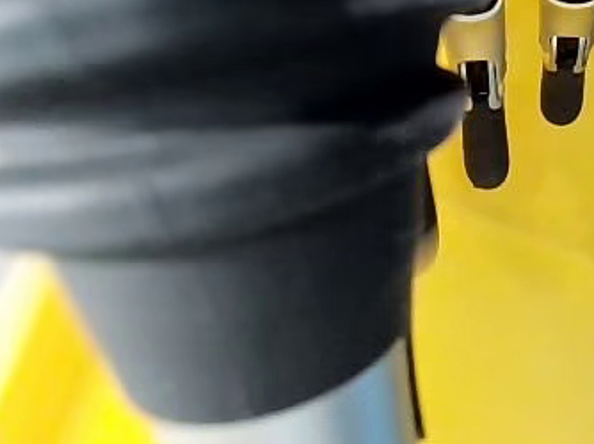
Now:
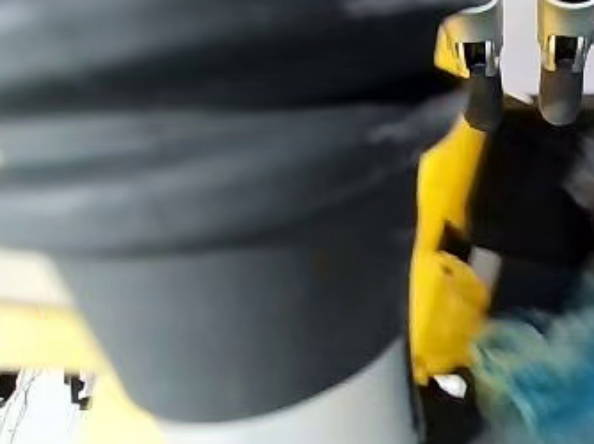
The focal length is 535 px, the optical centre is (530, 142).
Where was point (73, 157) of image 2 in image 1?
on the gripper
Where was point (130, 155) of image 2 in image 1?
on the gripper
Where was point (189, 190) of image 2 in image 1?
on the gripper
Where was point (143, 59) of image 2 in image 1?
on the gripper
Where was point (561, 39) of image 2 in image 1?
on the gripper
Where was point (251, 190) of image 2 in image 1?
on the gripper
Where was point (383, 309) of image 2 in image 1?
on the gripper
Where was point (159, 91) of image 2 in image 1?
on the gripper
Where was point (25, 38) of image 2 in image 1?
on the gripper
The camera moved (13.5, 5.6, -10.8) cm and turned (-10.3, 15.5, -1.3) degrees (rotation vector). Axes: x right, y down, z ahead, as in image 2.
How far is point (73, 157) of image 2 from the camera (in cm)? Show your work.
In image 1: it moves with the camera, so can't triangulate
Estimated depth ≈ 4.7 cm
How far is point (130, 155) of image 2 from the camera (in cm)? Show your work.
In image 1: it moves with the camera, so can't triangulate
Estimated depth ≈ 4.8 cm
